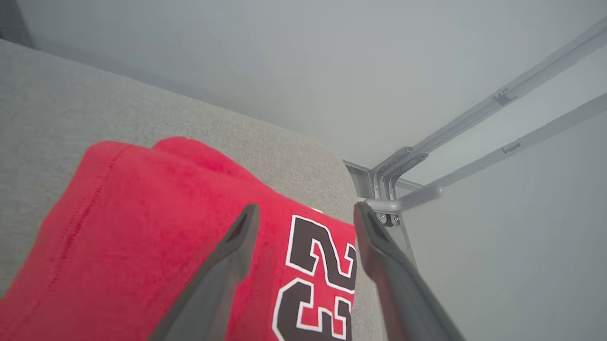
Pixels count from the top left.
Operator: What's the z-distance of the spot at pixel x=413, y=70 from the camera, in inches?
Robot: 20.0 in.
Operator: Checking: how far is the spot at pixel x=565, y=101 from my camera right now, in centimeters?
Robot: 46.8 cm.
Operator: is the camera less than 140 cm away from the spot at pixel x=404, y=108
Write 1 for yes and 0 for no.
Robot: 1
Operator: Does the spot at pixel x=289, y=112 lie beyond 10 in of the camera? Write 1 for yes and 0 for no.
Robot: 1
